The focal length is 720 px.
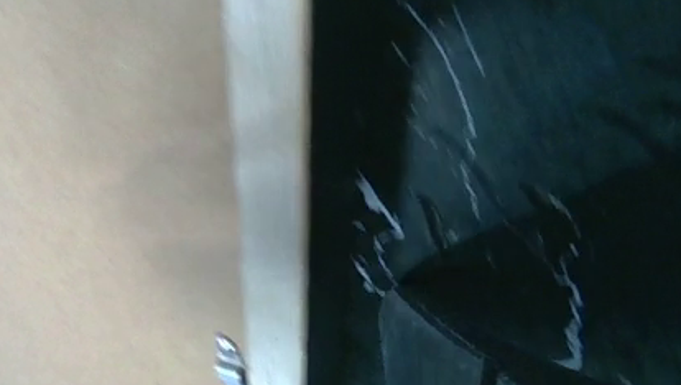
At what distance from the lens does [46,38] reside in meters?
0.158

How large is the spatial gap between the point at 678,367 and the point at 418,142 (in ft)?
0.189

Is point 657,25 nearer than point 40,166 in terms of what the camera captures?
Yes

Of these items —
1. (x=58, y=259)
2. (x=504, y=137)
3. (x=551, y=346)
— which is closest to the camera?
(x=504, y=137)

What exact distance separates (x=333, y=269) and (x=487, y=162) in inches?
1.87

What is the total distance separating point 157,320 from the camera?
206 mm

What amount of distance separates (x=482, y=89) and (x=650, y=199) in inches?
1.15

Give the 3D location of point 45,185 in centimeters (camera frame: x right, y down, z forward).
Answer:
(-8.6, -0.2, 19.6)

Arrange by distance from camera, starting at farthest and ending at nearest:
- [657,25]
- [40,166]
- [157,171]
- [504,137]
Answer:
[40,166], [157,171], [504,137], [657,25]

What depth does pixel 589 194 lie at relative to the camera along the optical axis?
11.9 centimetres

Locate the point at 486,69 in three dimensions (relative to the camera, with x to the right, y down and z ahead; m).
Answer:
(0.022, -0.019, 0.115)

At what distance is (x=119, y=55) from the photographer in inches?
5.86

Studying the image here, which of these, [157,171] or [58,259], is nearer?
[157,171]

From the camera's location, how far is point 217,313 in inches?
7.31

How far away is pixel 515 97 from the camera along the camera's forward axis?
11.6cm

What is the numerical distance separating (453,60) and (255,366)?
10.2 centimetres

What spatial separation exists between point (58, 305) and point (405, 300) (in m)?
0.153

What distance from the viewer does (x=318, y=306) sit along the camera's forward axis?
0.166 metres

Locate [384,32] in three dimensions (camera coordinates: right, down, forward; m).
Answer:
(0.007, -0.026, 0.120)

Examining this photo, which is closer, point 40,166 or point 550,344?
point 550,344

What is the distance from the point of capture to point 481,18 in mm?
111

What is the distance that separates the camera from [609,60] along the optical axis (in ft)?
0.348

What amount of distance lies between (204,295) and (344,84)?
0.265 ft
